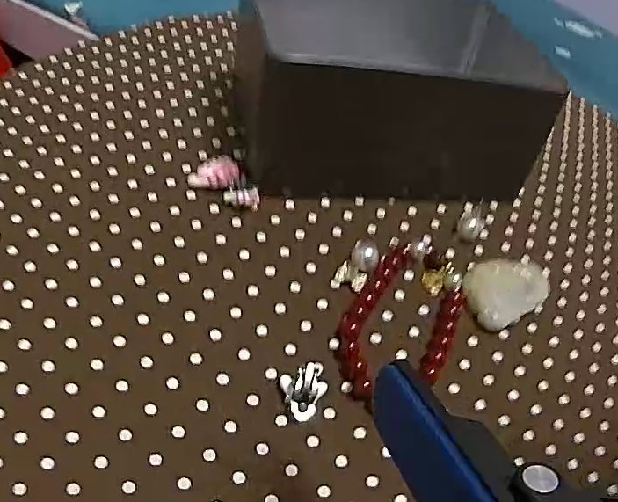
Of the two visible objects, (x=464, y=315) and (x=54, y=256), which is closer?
(x=54, y=256)

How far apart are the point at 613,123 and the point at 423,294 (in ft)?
0.866

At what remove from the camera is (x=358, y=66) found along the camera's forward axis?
19.0 centimetres

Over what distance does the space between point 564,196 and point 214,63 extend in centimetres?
21.7

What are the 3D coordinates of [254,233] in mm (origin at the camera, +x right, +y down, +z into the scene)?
(-22, -7, 217)

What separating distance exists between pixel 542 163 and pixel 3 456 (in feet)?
0.996

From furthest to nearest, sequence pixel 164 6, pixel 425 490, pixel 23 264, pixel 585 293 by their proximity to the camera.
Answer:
pixel 164 6 → pixel 585 293 → pixel 23 264 → pixel 425 490

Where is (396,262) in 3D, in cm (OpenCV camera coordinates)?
(3.6, 0.5, 21.8)

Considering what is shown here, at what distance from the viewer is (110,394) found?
0.158 meters

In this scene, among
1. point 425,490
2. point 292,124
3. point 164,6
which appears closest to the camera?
point 425,490

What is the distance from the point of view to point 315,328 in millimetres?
193

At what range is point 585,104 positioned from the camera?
0.367 m

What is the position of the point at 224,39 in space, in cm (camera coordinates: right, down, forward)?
(-4.9, -13.3, 31.9)

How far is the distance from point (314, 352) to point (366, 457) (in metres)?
0.042

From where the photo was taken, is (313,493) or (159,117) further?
(159,117)

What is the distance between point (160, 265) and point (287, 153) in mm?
68

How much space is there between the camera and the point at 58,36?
90.6 centimetres

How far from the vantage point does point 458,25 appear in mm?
282

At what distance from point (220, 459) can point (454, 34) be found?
0.829 ft

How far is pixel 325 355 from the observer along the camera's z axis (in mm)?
187

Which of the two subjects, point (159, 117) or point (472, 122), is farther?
point (159, 117)

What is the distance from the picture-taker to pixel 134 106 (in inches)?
10.09

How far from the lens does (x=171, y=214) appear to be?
8.42 inches
